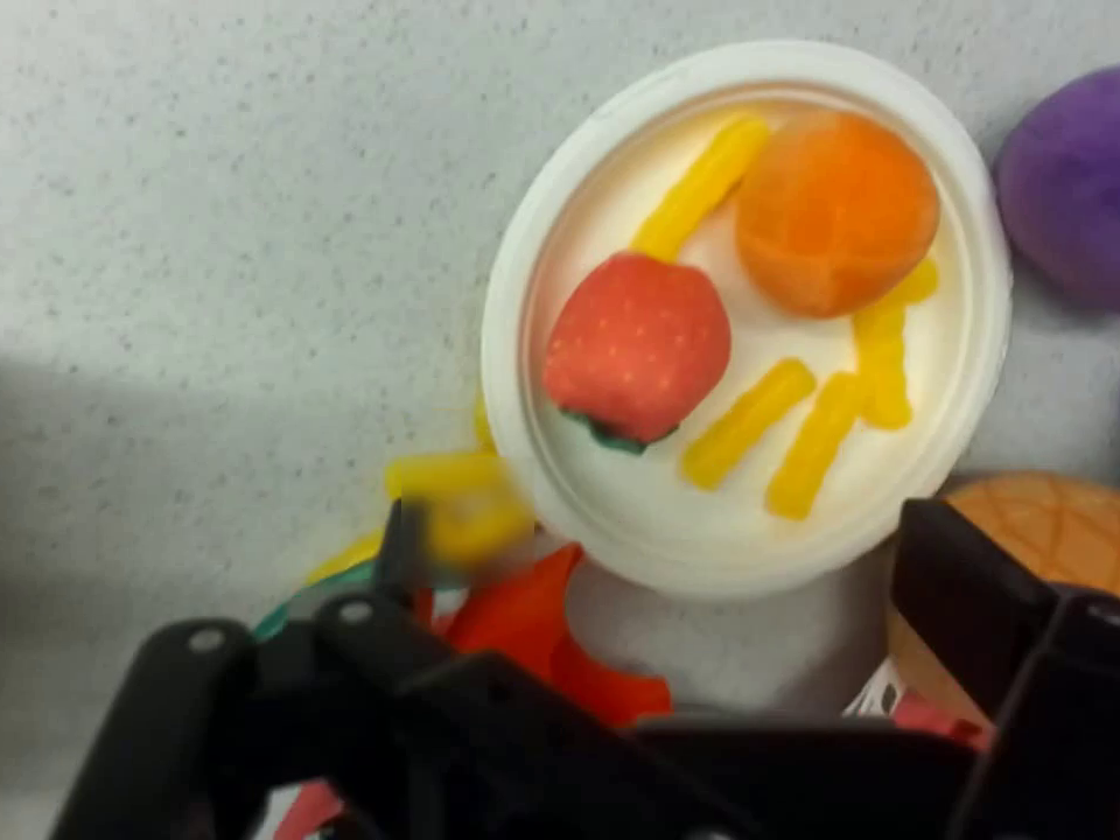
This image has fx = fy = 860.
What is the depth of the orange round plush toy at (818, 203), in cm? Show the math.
Actual span ~ 5.3 cm
Edge pixels: (765, 149), (898, 283)
Apparent span = sqrt((898 - 765)**2 + (283 - 149)**2) = 189 px
Distance from the camera = focal length * actual span / apparent span = 860 * 5.3 / 189 = 24.1 cm
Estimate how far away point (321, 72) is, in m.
0.241
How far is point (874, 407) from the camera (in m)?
0.287
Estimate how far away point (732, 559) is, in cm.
29.4
